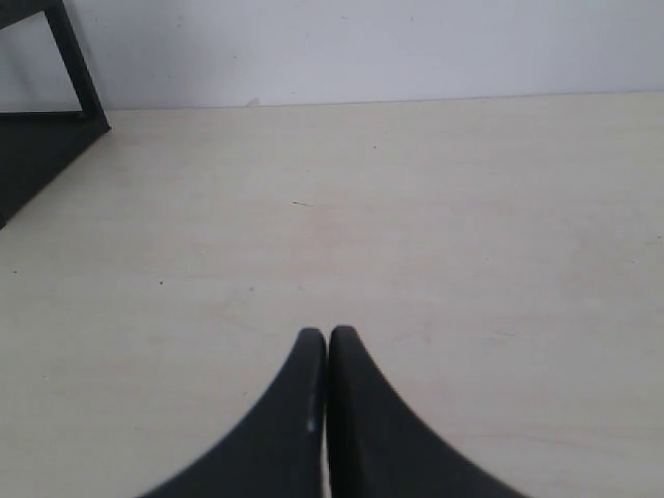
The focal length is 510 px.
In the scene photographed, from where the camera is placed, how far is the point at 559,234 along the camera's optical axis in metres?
0.42

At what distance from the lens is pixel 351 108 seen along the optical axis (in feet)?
2.22

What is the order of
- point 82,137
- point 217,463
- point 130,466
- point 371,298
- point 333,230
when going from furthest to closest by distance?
point 82,137 → point 333,230 → point 371,298 → point 130,466 → point 217,463

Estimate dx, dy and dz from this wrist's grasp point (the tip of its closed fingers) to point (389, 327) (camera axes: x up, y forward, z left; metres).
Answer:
(-0.037, 0.231, -0.041)

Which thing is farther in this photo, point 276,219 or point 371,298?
point 276,219

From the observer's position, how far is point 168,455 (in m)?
0.29

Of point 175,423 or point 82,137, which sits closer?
point 175,423

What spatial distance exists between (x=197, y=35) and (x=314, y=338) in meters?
0.62

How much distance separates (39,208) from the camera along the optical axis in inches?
20.84

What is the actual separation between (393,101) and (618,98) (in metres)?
0.27

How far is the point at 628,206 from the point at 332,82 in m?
0.39

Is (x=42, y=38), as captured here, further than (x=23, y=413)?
Yes

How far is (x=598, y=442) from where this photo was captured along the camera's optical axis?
27.3 centimetres

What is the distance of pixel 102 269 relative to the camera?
435 millimetres

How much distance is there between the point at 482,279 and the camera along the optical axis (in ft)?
1.26

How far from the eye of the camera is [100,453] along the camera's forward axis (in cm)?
29.3

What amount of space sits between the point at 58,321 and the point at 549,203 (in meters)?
0.42

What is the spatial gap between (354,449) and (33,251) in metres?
0.48

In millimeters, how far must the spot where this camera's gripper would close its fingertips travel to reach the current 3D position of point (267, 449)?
52

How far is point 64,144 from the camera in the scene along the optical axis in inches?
23.95

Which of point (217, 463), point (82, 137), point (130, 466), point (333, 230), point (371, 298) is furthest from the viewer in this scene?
point (82, 137)

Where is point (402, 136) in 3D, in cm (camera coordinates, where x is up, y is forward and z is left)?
(10.5, 59.5, -8.3)

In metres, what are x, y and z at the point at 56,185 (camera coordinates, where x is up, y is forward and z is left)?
(0.046, 0.569, 0.302)

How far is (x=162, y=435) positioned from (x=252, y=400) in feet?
0.18

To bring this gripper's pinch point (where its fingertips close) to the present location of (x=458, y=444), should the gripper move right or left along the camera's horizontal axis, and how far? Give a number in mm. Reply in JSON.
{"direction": "right", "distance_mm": 70}

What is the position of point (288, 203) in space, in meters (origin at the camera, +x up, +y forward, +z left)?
(0.022, 0.494, 0.040)

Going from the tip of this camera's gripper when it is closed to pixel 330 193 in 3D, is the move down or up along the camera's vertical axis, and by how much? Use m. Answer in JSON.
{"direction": "up", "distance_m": 0.065}
